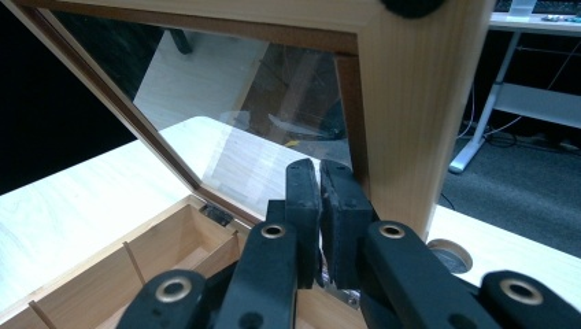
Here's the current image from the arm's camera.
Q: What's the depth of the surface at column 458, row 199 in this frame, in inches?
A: 52.8 inches.
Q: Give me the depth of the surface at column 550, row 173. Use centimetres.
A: 148.5 centimetres.
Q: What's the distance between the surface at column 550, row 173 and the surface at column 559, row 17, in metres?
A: 0.775 metres.
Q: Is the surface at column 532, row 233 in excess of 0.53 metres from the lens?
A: Yes.
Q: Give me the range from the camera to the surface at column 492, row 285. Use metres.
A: 0.057 metres.
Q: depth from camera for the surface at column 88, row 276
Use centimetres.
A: 24.1 centimetres.
